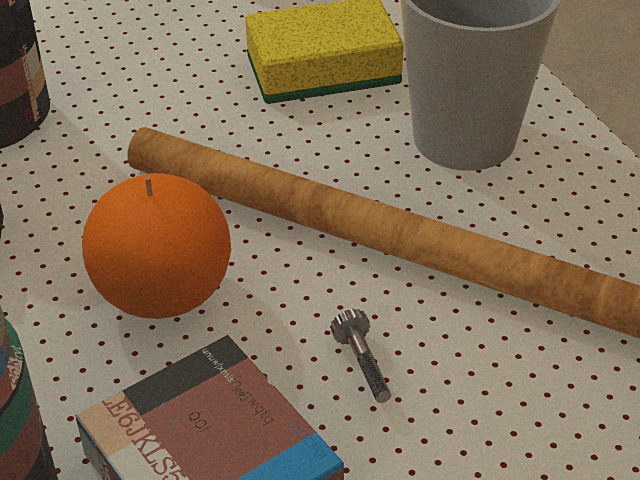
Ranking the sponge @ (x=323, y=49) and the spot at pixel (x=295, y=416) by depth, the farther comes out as the sponge @ (x=323, y=49).
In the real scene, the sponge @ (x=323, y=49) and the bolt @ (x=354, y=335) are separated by 21.8 cm, point to point.
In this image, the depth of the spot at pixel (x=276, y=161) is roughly 67.2 cm.
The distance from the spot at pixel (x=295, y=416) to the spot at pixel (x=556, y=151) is 26.6 cm.
